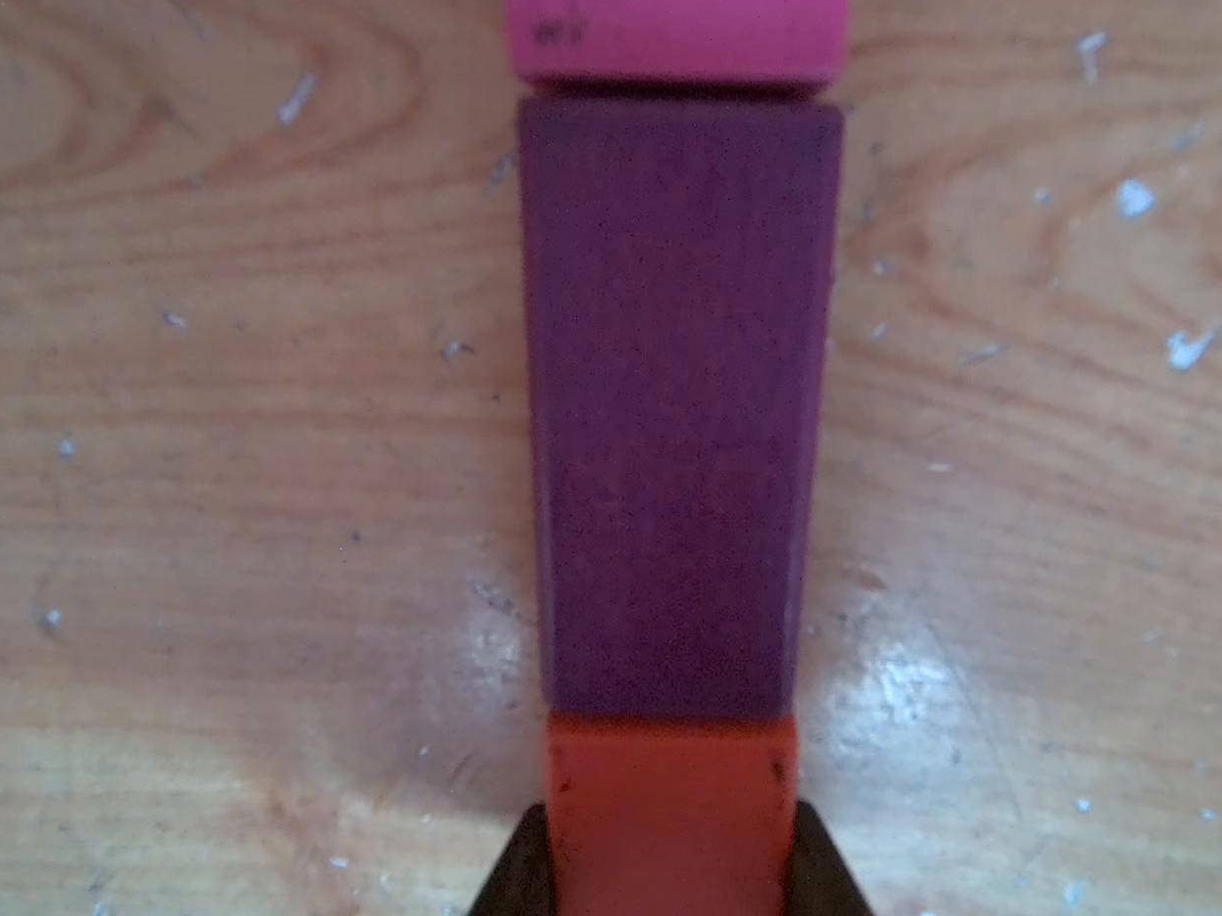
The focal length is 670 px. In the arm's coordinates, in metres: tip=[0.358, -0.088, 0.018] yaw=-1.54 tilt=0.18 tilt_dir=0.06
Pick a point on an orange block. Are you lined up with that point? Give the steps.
Orange block: pixel (673, 799)
Where the gripper would land: (669, 836)
Offset right in the picture ≈ 0.001 m
Offset up in the picture ≈ 0.019 m
Picture right, in the arm's axes = (cos(yaw), sin(yaw)) = (cos(-1.54), sin(-1.54)) = (0.031, -1.000)
Picture up, in the arm's axes = (-sin(yaw), cos(yaw)) = (1.000, 0.031)
Move = offset right × picture right + offset up × picture up = 0.001 × (0.031, -1.000) + 0.019 × (1.000, 0.031) = (0.019, 0.000) m
Goal = tip + move = (0.358, -0.088) + (0.019, 0.000) = (0.377, -0.088) m
Distance to move = √(0.019² + 0.000²) = 0.019 m
Lined up (within 0.02 m)? 0.019 < 0.02, so yes
